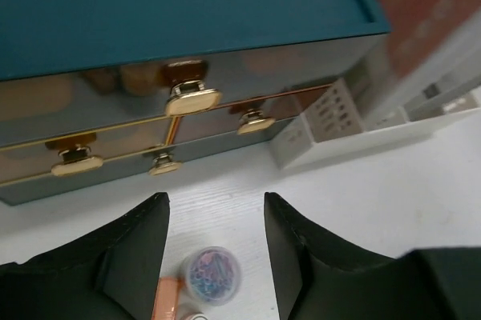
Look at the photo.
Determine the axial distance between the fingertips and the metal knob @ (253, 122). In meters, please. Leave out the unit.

0.14

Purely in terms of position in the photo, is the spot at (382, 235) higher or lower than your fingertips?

lower

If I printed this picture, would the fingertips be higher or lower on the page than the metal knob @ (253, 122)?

lower

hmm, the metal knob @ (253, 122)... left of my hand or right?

right

